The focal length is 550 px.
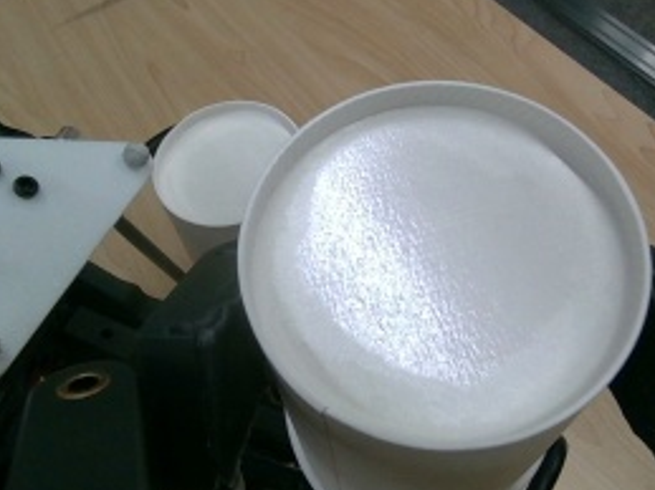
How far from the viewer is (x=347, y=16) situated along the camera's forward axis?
439mm

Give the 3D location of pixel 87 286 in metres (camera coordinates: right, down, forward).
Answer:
(-0.069, 0.012, 0.167)

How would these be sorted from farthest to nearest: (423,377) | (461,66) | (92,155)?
1. (461,66)
2. (92,155)
3. (423,377)

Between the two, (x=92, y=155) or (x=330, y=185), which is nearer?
(x=330, y=185)

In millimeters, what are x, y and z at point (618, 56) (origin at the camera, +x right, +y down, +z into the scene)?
(654, -425, 1169)

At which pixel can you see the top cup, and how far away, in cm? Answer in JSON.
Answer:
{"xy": [446, 271], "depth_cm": 7.5}

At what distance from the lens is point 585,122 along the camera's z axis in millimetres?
363

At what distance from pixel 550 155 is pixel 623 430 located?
0.250m

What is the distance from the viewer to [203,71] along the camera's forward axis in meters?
0.432

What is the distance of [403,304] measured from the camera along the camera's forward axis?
0.074m

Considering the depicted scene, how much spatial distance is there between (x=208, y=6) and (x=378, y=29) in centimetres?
14.5

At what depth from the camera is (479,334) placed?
7.1 cm

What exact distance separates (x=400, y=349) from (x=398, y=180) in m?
0.026

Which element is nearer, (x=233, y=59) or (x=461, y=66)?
(x=461, y=66)

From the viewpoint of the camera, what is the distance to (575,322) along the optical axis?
0.070 metres

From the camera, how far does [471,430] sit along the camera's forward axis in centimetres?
6.5

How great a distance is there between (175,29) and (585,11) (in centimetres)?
113.5

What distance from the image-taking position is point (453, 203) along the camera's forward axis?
0.261 feet
